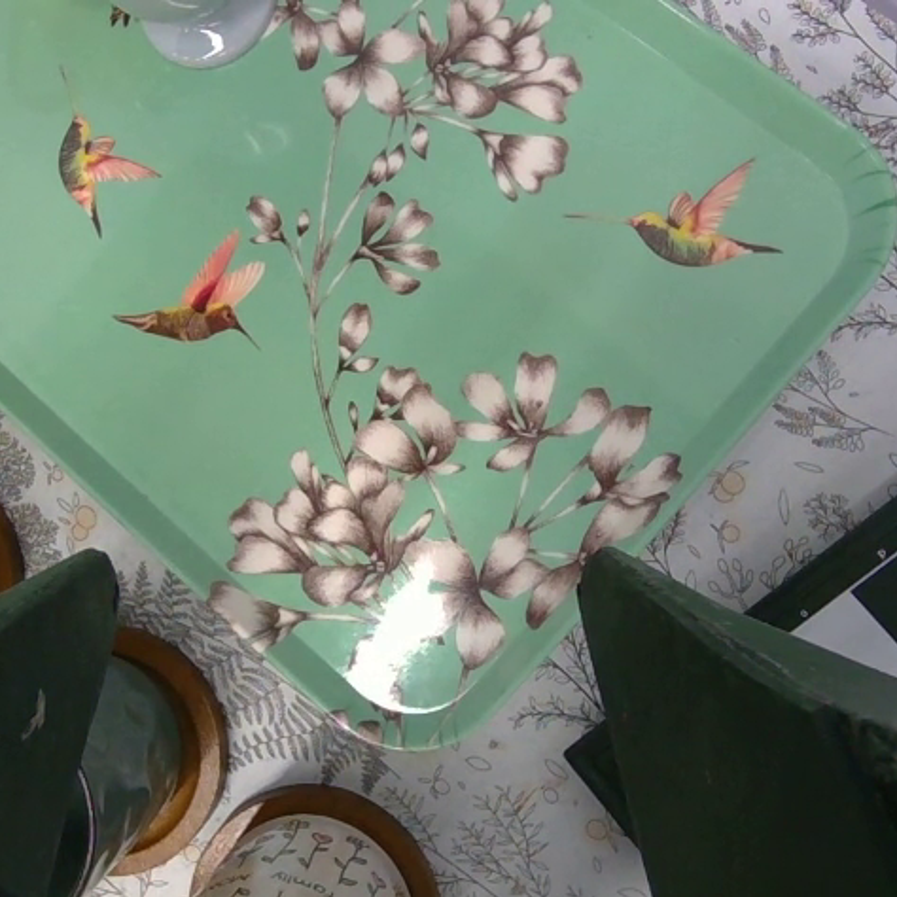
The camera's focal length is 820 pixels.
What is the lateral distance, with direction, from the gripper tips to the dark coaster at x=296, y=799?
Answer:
Left: 2.3 cm
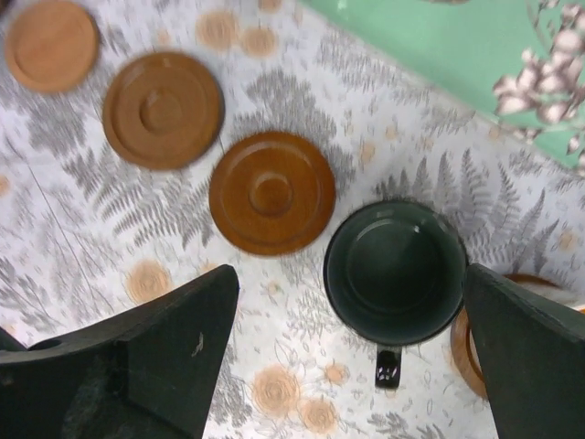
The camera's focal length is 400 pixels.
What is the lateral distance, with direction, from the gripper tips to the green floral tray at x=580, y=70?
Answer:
Right: 19.5 cm
